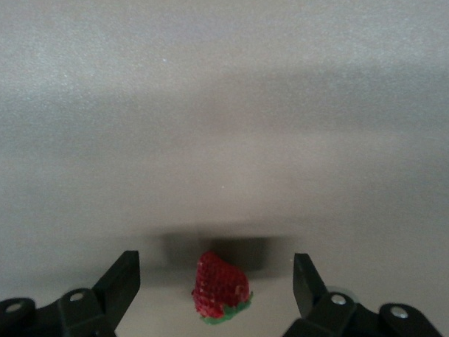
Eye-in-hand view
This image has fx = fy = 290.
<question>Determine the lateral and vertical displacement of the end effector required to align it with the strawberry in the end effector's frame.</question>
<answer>Just 0.004 m right and 0.004 m down.</answer>
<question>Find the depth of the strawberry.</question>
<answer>Estimated at 0.145 m.</answer>
